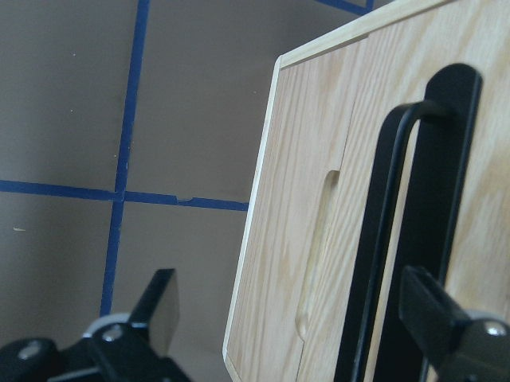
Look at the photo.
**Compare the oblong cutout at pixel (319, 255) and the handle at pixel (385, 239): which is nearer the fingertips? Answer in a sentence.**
Comparing the oblong cutout at pixel (319, 255) with the handle at pixel (385, 239), the fingertips are nearer to the handle.

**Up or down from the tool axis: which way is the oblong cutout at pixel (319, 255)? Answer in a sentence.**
In gripper coordinates, the vertical direction toward the oblong cutout at pixel (319, 255) is down.

